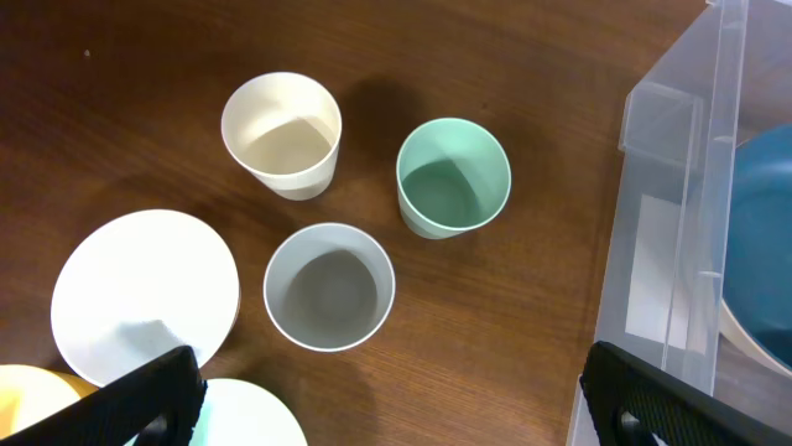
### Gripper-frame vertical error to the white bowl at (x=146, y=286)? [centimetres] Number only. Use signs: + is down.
10.8

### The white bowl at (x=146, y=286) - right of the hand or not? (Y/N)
N

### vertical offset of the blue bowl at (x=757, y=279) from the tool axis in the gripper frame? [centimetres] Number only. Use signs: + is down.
12.4

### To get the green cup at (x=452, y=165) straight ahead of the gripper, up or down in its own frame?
down

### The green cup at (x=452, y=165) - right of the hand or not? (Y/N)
Y

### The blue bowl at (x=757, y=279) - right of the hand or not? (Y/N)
Y

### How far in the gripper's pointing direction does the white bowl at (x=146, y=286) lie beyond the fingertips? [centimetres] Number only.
18.6

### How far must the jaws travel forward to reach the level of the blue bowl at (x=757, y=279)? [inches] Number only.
8.7

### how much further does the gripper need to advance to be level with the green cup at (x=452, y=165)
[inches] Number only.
9.7

